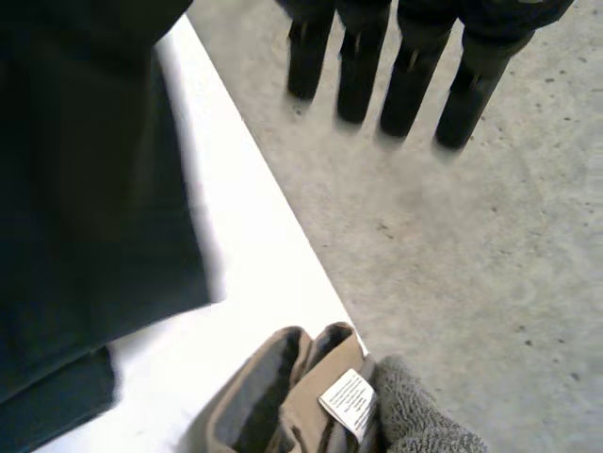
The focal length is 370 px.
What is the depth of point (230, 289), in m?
0.292
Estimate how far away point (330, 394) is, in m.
0.226
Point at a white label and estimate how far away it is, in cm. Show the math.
Pixel: (350, 397)
Endpoints: (333, 383), (369, 417)
Apparent size = sqrt((369 - 333)**2 + (417 - 383)**2) = 50 px
True size ~ 2.9 cm
Distance from the camera = focal length * true size / apparent size = 370 * 2.9 / 50 = 21.5 cm
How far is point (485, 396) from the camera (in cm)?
53.3
